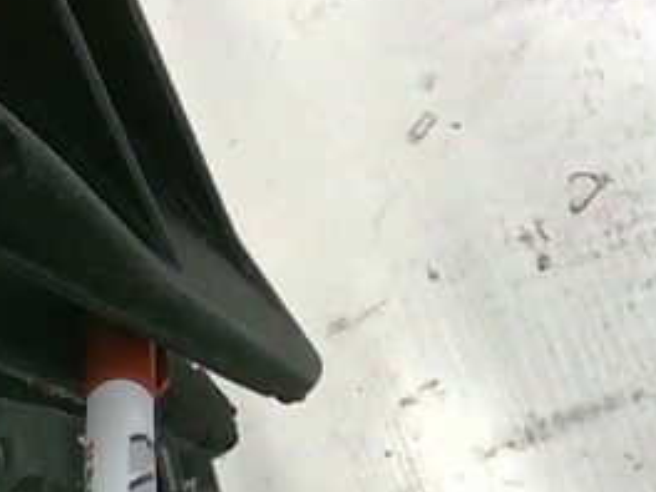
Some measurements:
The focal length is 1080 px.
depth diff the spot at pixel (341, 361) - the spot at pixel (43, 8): 205 mm
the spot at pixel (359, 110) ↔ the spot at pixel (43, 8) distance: 237 mm
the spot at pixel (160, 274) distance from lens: 155 mm
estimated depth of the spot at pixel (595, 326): 332 mm
